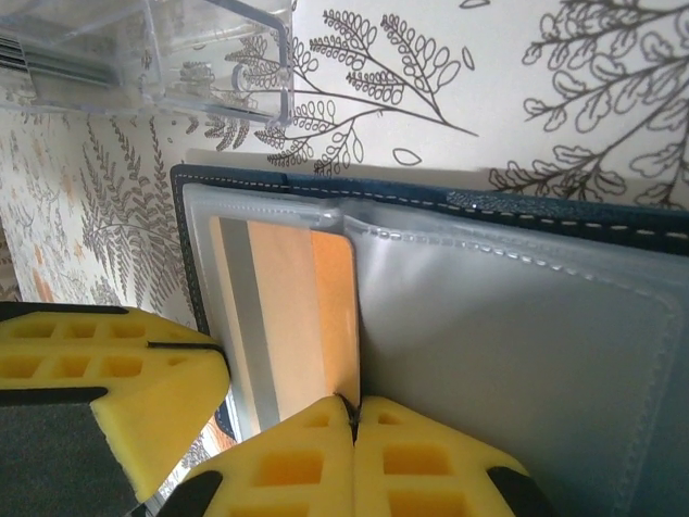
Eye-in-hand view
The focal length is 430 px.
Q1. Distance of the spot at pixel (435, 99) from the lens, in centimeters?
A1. 7.4

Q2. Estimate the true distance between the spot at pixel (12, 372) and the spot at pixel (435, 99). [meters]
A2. 0.120

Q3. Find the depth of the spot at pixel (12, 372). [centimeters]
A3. 10.8

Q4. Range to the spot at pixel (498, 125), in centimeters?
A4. 6.8

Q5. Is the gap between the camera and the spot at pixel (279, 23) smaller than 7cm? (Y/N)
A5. N

